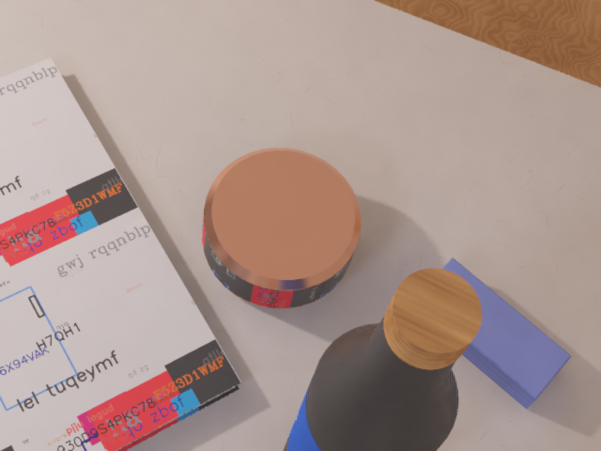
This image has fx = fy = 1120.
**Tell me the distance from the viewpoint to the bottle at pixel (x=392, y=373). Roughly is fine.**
Along the camera's viewing axis, the bottle at pixel (x=392, y=373) is 15 inches out.

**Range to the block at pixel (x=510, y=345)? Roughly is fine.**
The block at pixel (x=510, y=345) lies at roughly 23 inches from the camera.

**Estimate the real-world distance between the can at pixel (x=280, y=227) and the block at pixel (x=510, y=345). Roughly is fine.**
A string stretched from the can at pixel (x=280, y=227) to the block at pixel (x=510, y=345) would measure 5 inches.

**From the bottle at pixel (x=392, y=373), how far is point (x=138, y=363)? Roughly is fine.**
Point (x=138, y=363) lies at a distance from the bottle at pixel (x=392, y=373) of about 9 inches.

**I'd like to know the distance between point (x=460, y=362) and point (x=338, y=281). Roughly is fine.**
Straight-line distance, point (x=460, y=362) to point (x=338, y=281): 3 inches.

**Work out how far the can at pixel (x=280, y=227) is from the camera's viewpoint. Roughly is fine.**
The camera is separated from the can at pixel (x=280, y=227) by 23 inches.

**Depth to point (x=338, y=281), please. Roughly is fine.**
The range from the camera to point (x=338, y=281) is 24 inches.

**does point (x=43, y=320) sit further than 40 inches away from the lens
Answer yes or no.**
no

